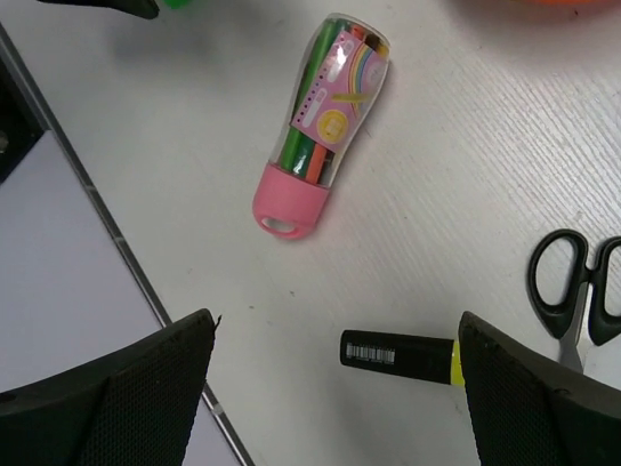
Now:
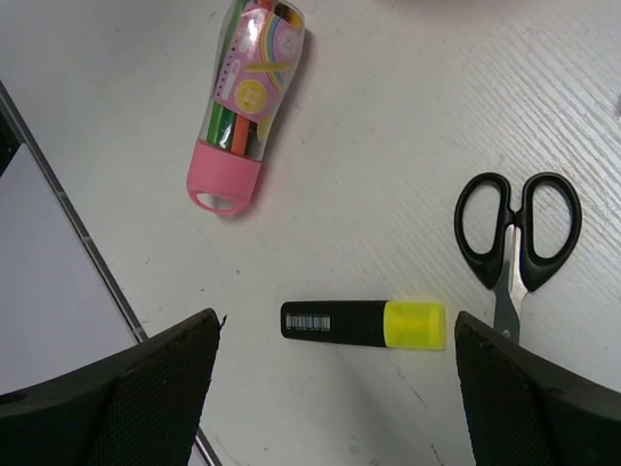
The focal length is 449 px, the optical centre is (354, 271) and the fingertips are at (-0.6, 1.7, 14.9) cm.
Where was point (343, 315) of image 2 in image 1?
[409, 350]
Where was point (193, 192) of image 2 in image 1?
[260, 216]
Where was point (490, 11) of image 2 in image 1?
[581, 69]
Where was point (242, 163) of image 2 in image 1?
[312, 190]
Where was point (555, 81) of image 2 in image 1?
out of view
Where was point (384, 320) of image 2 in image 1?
[451, 360]
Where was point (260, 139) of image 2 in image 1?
[333, 167]
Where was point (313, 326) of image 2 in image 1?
[376, 357]
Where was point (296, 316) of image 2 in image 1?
[358, 346]
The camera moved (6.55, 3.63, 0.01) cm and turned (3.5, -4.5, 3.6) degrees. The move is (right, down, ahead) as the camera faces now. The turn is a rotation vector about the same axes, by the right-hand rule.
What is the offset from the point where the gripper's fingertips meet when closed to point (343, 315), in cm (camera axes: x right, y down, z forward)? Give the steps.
In image 1: (409, 350)
Lens distortion: small
With the camera's turn undone = (409, 350) rotated by (-3.5, 4.5, -3.6) degrees = (452, 375)
Shift in x = 452 - 343 = 109 px
Pixels from centre = 452 - 354 = 98 px
Depth = (focal length * move right - pixels from centre * move ahead) / shift = (449 * 6.55 - 98 * 0.01) / 109 = (2940.95 - 0.98) / 109 = 2939.97 / 109 = 27.0 cm
Right of the camera = (x - centre x) * depth / focal length = (343 - 354) * 27.0 / 449 = -0.7 cm
Down from the camera = (y - centre y) * depth / focal length = (315 - 271) * 27.0 / 449 = 2.6 cm
From the fingertips = (right, down, depth) - fingertips = (-0.7, 2.6, 27.0) - (-0.6, 1.7, 14.9) = (-0.1, 0.9, 12.1) cm
Is that point where the fingertips would close? no
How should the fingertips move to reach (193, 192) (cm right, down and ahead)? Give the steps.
In image 1: (260, 216)
Lens distortion: small
With the camera's turn undone = (260, 216) rotated by (-3.5, 4.5, -3.6) degrees = (294, 249)
Shift in x = 294 - 193 = 101 px
Pixels from centre = 294 - 354 = -60 px
Depth = (focal length * move right - pixels from centre * move ahead) / shift = (449 * 6.55 - (-60) * 0.01) / 101 = (2940.95 - (-0.6)) / 101 = 2941.55 / 101 = 29.1 cm
Right of the camera = (x - centre x) * depth / focal length = (193 - 354) * 29.1 / 449 = -10.4 cm
Down from the camera = (y - centre y) * depth / focal length = (192 - 271) * 29.1 / 449 = -5.1 cm
From the fingertips = (right, down, depth) - fingertips = (-10.4, -5.1, 29.1) - (-0.6, 1.7, 14.9) = (-9.8, -6.8, 14.2) cm
Is that point where the fingertips would close? no
